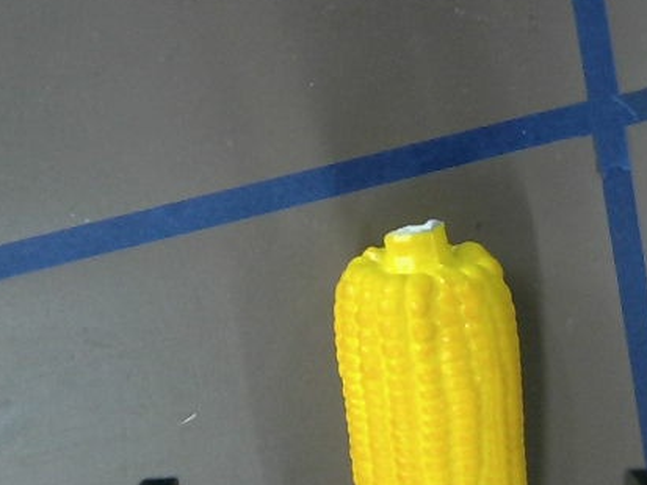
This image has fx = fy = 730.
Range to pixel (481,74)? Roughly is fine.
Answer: It's 9 in away.
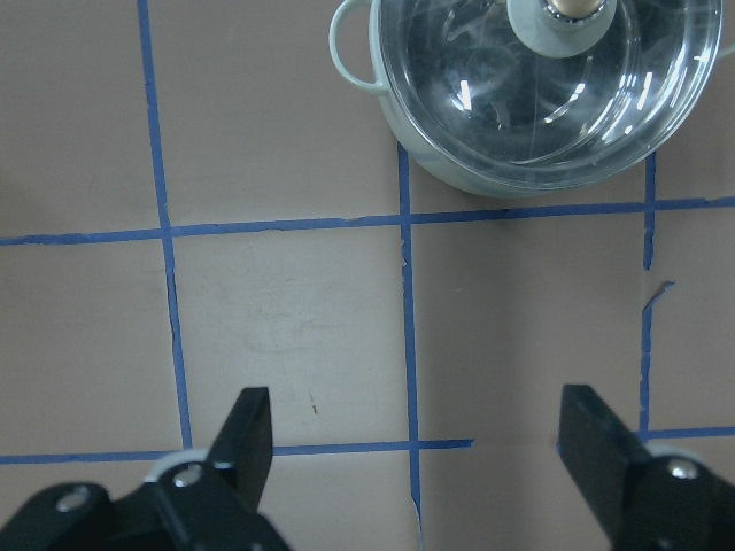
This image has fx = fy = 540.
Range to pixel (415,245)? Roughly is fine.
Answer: It's 21 in away.
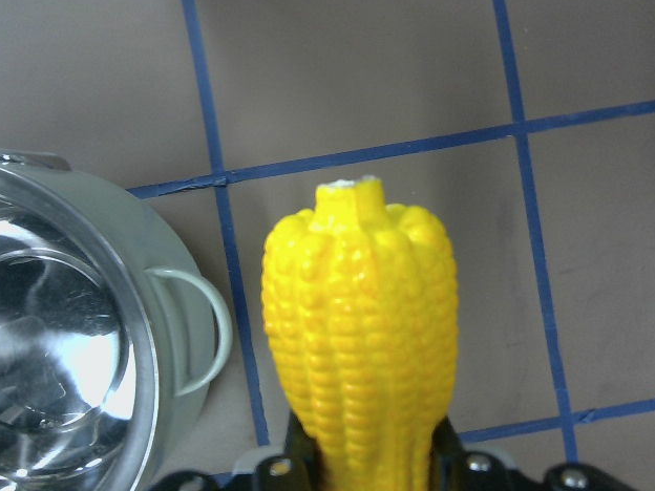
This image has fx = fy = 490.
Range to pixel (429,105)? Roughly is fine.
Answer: It's 15 in away.
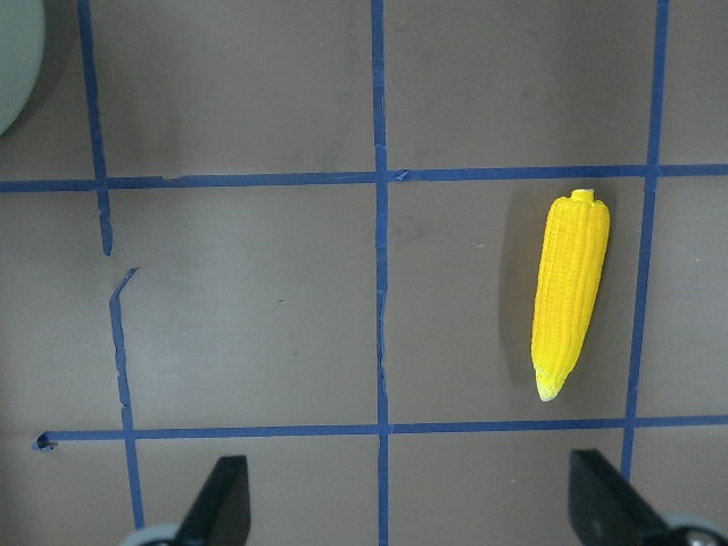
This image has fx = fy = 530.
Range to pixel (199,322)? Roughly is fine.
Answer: It's 19 in away.
